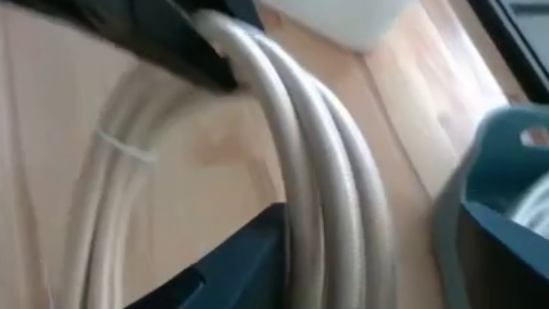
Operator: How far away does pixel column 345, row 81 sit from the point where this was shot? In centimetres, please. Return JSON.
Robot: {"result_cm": 32.7}
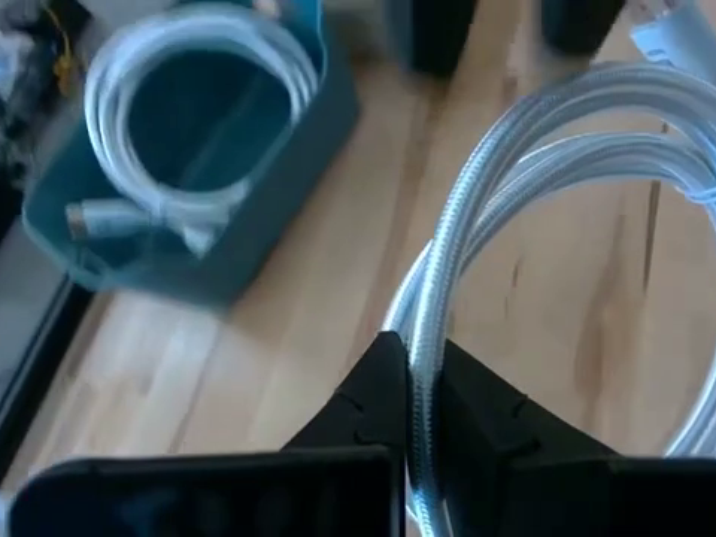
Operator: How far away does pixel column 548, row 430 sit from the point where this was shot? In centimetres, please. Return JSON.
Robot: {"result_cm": 6.3}
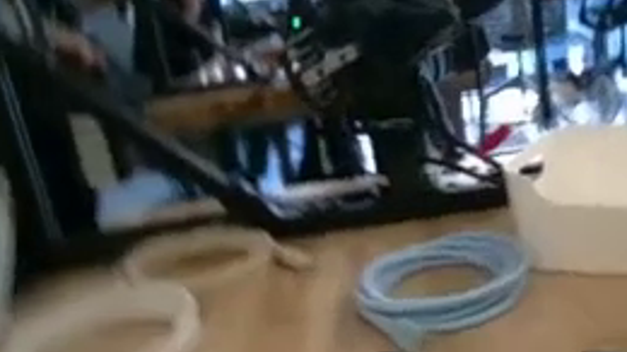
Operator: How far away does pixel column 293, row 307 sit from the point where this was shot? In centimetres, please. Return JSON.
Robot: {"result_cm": 60.6}
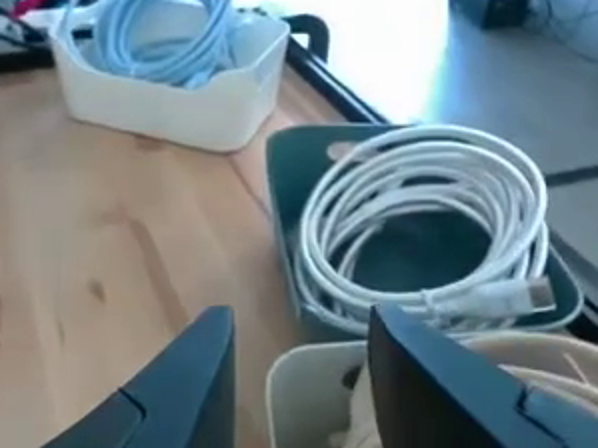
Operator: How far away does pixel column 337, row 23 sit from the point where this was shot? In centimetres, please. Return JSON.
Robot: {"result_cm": 352.0}
